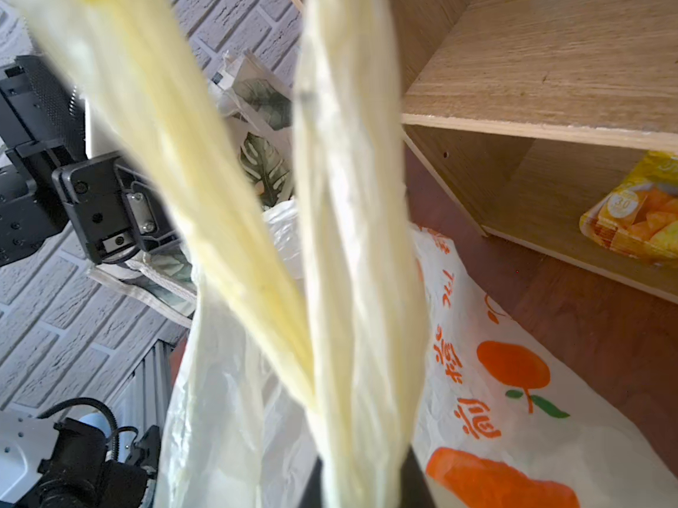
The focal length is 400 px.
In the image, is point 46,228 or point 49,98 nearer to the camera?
point 49,98

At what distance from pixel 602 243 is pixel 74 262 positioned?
0.795 m

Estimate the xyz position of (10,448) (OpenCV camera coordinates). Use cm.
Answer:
(-34.6, 19.0, 46.8)

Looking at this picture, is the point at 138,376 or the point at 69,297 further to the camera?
the point at 138,376

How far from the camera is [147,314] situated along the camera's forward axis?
823 millimetres

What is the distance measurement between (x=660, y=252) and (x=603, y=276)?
0.199 feet

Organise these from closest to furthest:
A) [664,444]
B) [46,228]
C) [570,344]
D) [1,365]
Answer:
[664,444] < [570,344] < [46,228] < [1,365]

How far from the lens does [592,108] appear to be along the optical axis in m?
0.174

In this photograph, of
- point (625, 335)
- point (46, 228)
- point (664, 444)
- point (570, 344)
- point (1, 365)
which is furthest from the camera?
point (1, 365)

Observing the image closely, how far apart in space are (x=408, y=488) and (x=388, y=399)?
1.4cm

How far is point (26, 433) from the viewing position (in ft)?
1.588

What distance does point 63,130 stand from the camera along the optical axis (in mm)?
306

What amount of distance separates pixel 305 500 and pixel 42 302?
0.835m

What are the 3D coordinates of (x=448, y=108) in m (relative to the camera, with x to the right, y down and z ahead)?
(0.073, -0.092, 0.254)

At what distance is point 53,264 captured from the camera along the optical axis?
721mm

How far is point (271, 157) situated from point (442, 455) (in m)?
0.308

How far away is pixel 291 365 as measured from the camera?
3.44 inches

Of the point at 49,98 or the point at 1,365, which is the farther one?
the point at 1,365

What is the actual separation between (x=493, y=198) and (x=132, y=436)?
65.7 cm

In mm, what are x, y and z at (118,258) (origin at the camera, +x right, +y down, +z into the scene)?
(-165, 1, 313)

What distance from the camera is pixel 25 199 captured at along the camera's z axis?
323 millimetres

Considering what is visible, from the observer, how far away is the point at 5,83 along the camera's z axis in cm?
29.0

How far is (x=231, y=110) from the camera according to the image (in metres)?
0.377
